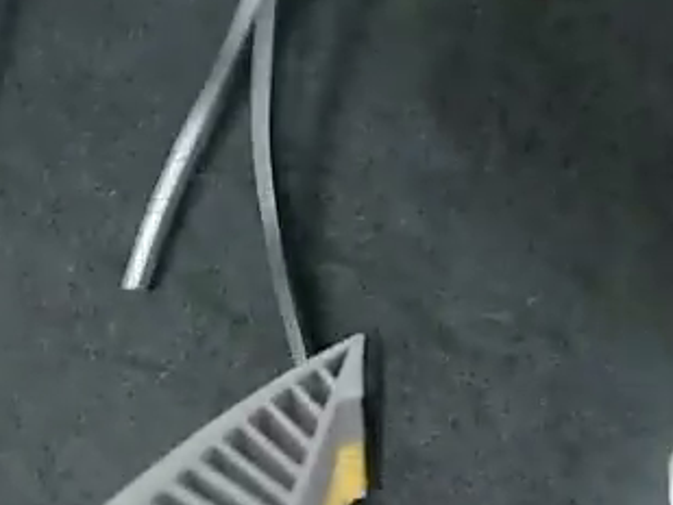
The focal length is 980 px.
Of the two, pixel (506, 216) and pixel (214, 284), which is closest to the camera?
Answer: It looks like pixel (506, 216) is nearer.
Find the depth of the tabletop located at (493, 142).
Answer: 17 cm, roughly.
What's the distance to pixel (155, 329) from the camera position?
Answer: 22 cm or so.
Find the distance between pixel (475, 351) and the camera.
Answer: It's about 18 cm away.
At what distance from the camera does pixel (160, 281) appear?
Answer: Depth: 22 cm.
Checking: how far is pixel (465, 103) from my camera right now?
Answer: Pixel (465, 103) sits about 18 cm away.
What's the distance from my viewpoint to pixel (515, 227)?
Answer: Its depth is about 17 cm.
